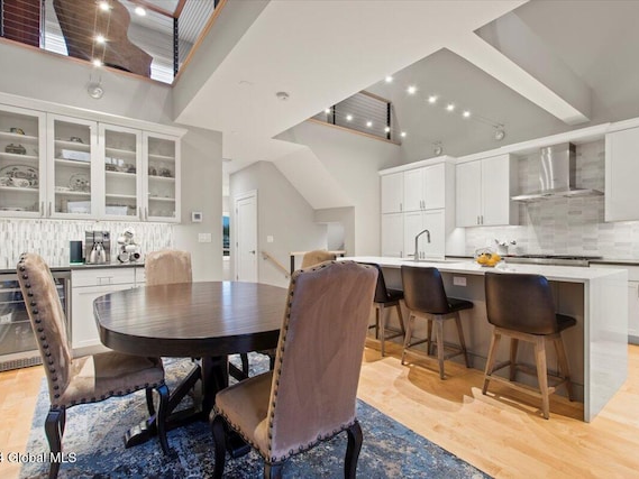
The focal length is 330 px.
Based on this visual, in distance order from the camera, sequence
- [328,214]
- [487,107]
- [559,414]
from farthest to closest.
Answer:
1. [328,214]
2. [487,107]
3. [559,414]

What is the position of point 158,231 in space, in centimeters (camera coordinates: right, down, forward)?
(-200, -10, 415)

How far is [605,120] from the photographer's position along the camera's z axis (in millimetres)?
4247

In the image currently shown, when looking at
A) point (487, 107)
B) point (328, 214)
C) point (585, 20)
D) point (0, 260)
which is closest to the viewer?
point (0, 260)

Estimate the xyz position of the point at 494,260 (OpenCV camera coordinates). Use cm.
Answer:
(153, 19, 288)

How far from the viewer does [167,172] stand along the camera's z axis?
410 centimetres

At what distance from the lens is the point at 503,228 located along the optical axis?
5266 mm

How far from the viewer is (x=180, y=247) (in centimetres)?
426

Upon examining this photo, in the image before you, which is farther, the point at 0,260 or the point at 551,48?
the point at 551,48

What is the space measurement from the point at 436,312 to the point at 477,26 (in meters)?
2.16

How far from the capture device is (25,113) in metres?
3.20

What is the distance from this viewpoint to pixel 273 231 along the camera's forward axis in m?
6.35

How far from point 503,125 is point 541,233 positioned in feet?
5.92

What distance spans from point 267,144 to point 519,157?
3.86m

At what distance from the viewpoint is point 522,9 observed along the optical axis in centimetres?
426

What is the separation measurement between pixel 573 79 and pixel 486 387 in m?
4.05

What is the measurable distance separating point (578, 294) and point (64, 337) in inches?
125

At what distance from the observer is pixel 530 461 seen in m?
1.73

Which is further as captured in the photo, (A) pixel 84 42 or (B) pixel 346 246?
(B) pixel 346 246

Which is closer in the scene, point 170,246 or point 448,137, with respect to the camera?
point 170,246

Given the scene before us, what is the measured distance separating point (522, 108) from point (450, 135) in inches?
46.1

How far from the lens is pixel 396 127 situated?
6731 millimetres

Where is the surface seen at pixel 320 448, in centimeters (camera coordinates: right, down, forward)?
(1, 115, 183)
